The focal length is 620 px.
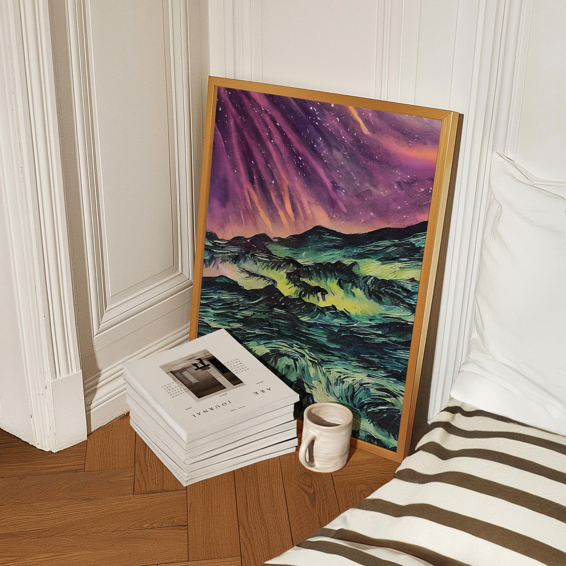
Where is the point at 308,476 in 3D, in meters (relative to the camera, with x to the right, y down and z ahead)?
(0.06, 0.43, 1.37)

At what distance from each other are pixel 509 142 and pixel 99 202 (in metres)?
0.89

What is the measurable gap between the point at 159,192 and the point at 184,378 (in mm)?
474

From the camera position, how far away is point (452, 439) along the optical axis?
102 centimetres

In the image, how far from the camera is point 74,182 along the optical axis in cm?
133

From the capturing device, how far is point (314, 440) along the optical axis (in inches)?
54.0

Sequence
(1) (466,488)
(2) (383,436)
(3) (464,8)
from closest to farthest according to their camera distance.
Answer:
(1) (466,488), (3) (464,8), (2) (383,436)

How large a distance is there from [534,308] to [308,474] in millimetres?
628

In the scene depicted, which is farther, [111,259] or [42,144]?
[111,259]

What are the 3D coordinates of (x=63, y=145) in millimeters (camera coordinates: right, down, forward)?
(-454, -286, 1280)

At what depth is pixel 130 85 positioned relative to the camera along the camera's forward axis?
1.40 meters

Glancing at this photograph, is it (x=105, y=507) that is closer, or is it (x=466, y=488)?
(x=466, y=488)

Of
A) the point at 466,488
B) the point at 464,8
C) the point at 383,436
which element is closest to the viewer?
the point at 466,488

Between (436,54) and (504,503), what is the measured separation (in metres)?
0.86

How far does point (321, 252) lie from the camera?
142 centimetres

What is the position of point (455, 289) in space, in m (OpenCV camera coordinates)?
(0.38, 0.02, 1.36)

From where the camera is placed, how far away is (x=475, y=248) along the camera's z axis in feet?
4.32

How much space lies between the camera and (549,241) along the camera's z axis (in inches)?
41.2

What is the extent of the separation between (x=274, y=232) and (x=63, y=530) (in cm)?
78

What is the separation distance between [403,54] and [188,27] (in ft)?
1.78

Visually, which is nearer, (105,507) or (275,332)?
(105,507)

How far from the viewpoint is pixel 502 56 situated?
1173mm

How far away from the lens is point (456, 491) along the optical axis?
35.1 inches
